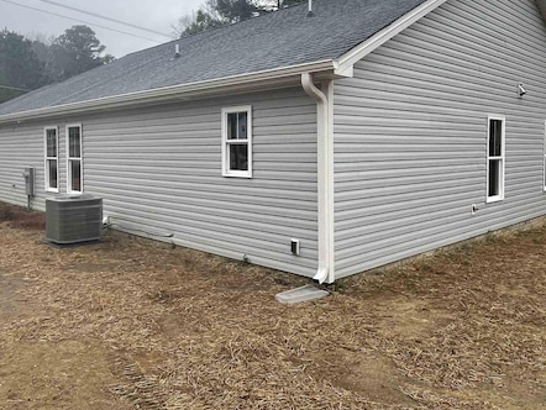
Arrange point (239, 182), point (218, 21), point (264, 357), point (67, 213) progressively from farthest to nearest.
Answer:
1. point (218, 21)
2. point (67, 213)
3. point (239, 182)
4. point (264, 357)

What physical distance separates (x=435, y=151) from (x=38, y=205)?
9.37 m

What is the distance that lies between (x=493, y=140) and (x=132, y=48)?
41991 millimetres

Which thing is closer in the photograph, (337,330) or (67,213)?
(337,330)

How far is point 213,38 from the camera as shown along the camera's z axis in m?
10.4

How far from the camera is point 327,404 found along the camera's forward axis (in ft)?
10.1

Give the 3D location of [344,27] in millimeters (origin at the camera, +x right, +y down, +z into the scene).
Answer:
(977, -2452, 6319)

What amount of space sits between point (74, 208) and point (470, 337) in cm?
643

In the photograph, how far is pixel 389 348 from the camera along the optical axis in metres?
4.01

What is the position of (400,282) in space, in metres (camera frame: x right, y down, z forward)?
(1.60, 0.96, 6.05)

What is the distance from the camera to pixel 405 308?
5.10 metres

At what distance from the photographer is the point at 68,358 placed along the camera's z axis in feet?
12.1

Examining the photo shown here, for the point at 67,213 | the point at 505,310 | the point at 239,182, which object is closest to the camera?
the point at 505,310

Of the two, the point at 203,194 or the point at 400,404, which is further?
the point at 203,194

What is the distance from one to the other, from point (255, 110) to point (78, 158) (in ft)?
18.2

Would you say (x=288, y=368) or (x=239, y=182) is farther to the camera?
(x=239, y=182)

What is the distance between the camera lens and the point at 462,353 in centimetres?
396

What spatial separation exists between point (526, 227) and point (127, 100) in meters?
8.30

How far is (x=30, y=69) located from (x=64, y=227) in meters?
38.6

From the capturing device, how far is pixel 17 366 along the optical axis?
3.52 m

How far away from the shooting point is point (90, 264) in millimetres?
6759

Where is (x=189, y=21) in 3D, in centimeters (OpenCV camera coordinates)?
(-529, -1164, 2843)

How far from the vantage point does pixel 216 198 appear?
6.75 m
